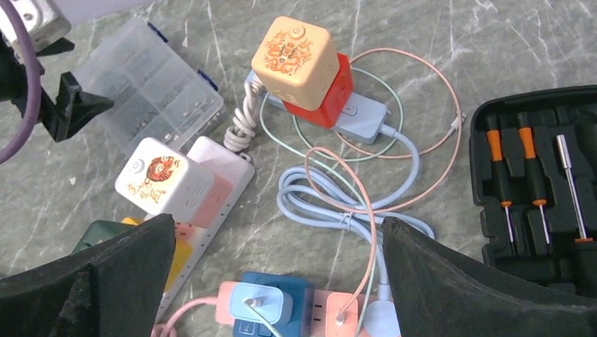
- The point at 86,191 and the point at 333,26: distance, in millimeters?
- Somewhere around 402 mm.
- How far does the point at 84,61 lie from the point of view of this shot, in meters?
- It's roughly 0.564 m from the lens.
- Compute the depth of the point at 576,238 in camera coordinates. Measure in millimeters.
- Its depth is about 337 mm.
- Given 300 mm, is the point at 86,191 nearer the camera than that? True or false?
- false
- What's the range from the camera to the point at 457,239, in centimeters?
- Its depth is about 38.1 cm.
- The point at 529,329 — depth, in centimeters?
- It's about 5.6 cm away.
